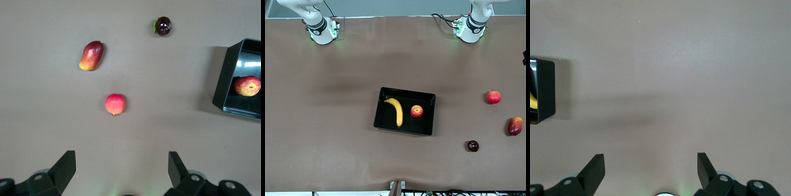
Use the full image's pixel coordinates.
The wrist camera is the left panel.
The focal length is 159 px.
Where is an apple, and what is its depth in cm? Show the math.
Position in the image: (247, 86)
Endpoints: (247, 76), (247, 96)
Apparent size = 96 - 76 = 20 px
Real size ≈ 6.8 cm
Depth = focal length * real size / apparent size = 159 * 6.8 / 20 = 54.1 cm
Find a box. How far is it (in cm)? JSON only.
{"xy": [228, 77], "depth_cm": 52.7}
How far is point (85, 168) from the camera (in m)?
0.710
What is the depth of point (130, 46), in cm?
60.7
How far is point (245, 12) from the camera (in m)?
0.561
